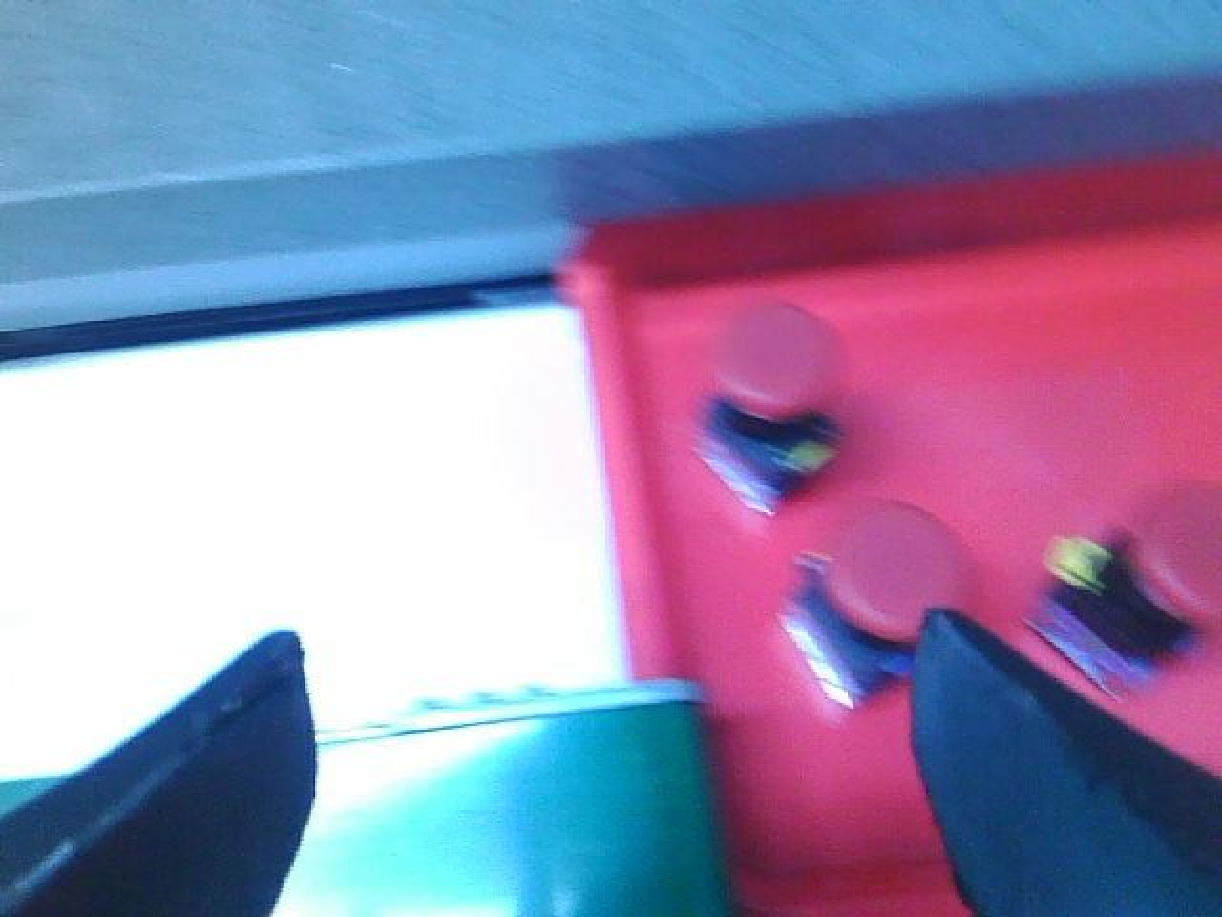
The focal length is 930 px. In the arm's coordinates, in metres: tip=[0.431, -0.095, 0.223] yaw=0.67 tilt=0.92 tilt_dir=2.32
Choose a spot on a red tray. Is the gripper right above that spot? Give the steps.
Red tray: at (1028, 319)
Where the gripper would land: (683, 855)
Gap right in the image ≈ 0.145 m
Gap up in the image ≈ 0.195 m
Image right, in the arm's axes = (cos(yaw), sin(yaw)) = (cos(0.67), sin(0.67)) = (0.784, 0.621)
Image up, in the arm's axes = (-sin(yaw), cos(yaw)) = (-0.621, 0.784)
Move = gap right · image right + gap up · image up = 0.145 · (0.784, 0.621) + 0.195 · (-0.621, 0.784) = (-0.007, 0.243) m
Target = tip + move = (0.431, -0.095) + (-0.007, 0.243) = (0.424, 0.148) m
Length of the move = √((-0.007)² + 0.243²) = 0.243 m
Lined up (within 0.02 m)? 0.243 ≥ 0.02, so no
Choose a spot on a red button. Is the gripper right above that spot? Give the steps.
Red button: at (898, 568)
Where the gripper would land: (683, 855)
Gap right in the image ≈ 0.063 m
Gap up in the image ≈ 0.066 m
Image right, in the arm's axes = (cos(yaw), sin(yaw)) = (cos(0.67), sin(0.67)) = (0.784, 0.621)
Image up, in the arm's axes = (-sin(yaw), cos(yaw)) = (-0.621, 0.784)
Move = gap right · image right + gap up · image up = 0.063 · (0.784, 0.621) + 0.066 · (-0.621, 0.784) = (0.008, 0.091) m
Target = tip + move = (0.431, -0.095) + (0.008, 0.091) = (0.439, -0.004) m
Length of the move = √(0.008² + 0.091²) = 0.091 m
Lined up (within 0.02 m)? 0.091 ≥ 0.02, so no
